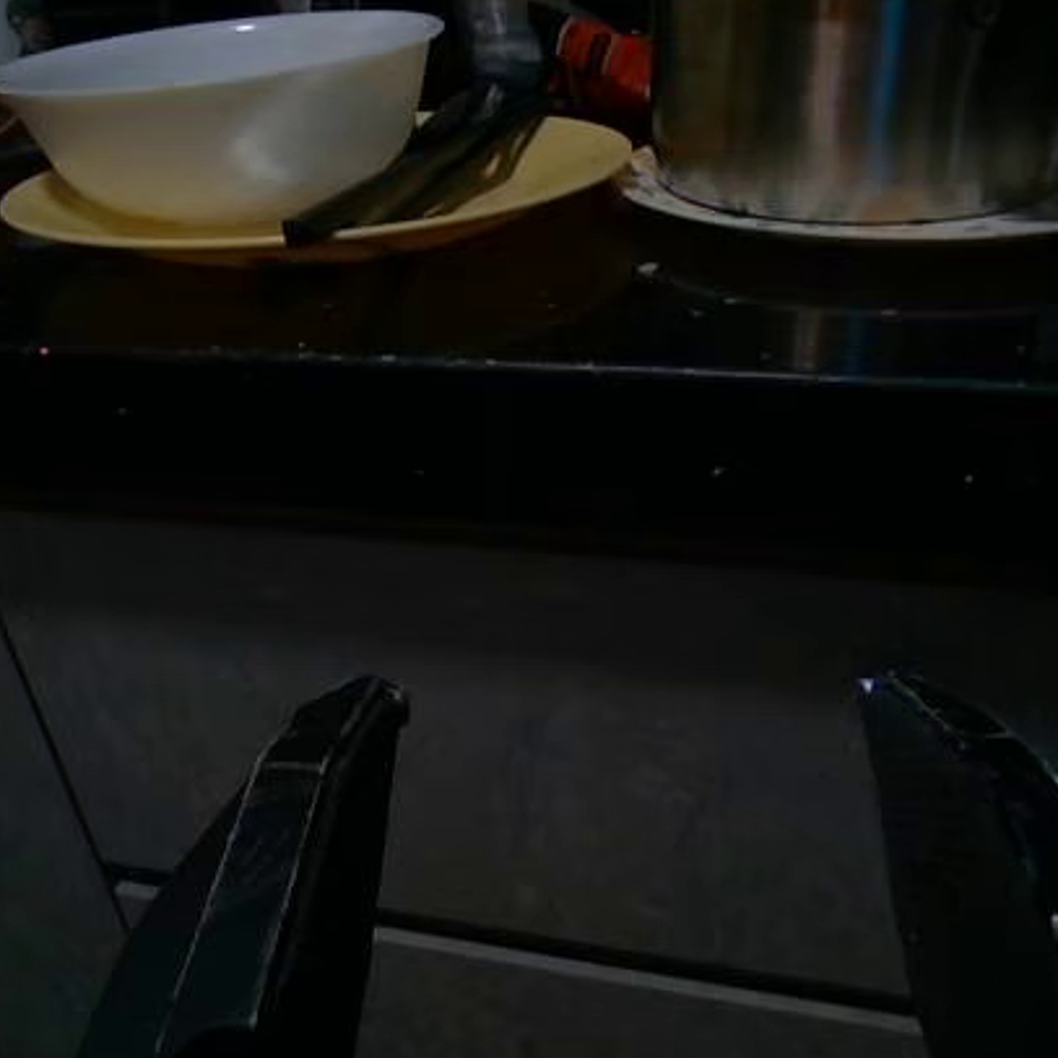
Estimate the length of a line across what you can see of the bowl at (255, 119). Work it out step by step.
True size ≈ 12.4 cm
Endpoints: (39, 144), (416, 102)
Size in the image = √((416 - 39)² + (144 - 102)²) = 379 px
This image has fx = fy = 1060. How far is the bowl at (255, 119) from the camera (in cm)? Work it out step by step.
Depth = focal length × true size / size in the image = 1060 × 12.4 / 379 = 34.7 cm
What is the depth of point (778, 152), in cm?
32.7
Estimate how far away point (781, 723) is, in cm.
31.8
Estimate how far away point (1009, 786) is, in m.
0.083
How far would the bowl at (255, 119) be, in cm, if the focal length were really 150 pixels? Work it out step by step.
Depth = focal length × true size / size in the image = 150 × 12.4 / 379 = 4.9 cm
